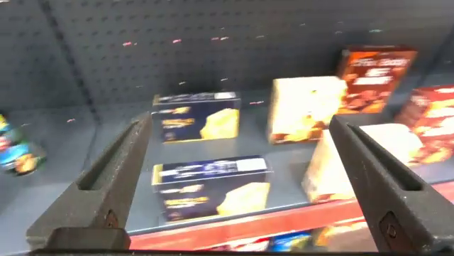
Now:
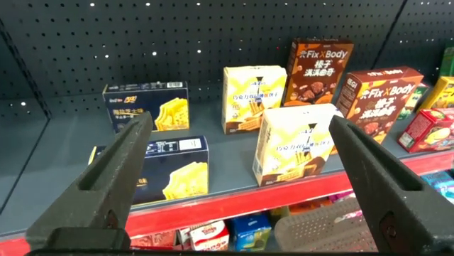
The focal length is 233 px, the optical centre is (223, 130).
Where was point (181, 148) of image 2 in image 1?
[242, 168]
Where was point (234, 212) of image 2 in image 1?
[285, 228]
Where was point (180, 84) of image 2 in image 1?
[229, 95]
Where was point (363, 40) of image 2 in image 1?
[420, 44]
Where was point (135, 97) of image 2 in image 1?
[184, 108]
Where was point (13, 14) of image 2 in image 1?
[75, 28]
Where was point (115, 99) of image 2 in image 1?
[165, 110]
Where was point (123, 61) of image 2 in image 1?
[172, 70]
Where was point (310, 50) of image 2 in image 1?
[366, 58]
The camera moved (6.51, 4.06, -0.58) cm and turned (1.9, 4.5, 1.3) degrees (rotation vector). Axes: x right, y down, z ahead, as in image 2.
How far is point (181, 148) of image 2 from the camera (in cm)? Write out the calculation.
In image 1: (242, 168)
Lens distortion: small
Corrected for the turn = (242, 168) rotated by (-1.9, -4.5, -1.3) degrees = (225, 176)
Parallax in x = 225 - 181 = 44 px
Pixels from centre = 225 - 223 = 2 px
Depth = (focal length · move right - pixels from centre · move ahead) / parallax = (233 · 6.51 - 2 · (-0.58)) / 44 = (1516.83 - (-1.16)) / 44 = 1517.99 / 44 = 34.5 cm
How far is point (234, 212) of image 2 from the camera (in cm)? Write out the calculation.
In image 1: (285, 228)
Lens distortion: small
Corrected for the turn = (285, 228) rotated by (-1.9, -4.5, -1.3) degrees = (269, 234)
Parallax in x = 269 - 234 = 35 px
Pixels from centre = 269 - 223 = 46 px
Depth = (focal length · move right - pixels from centre · move ahead) / parallax = (233 · 6.51 - 46 · (-0.58)) / 35 = (1516.83 - (-26.68)) / 35 = 1543.51 / 35 = 44.1 cm
